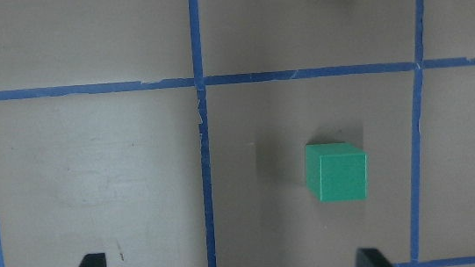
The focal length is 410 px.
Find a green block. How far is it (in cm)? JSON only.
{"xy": [335, 165], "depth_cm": 41.0}
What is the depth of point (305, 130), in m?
0.451
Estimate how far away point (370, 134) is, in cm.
45.5
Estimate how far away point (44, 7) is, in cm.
42.0
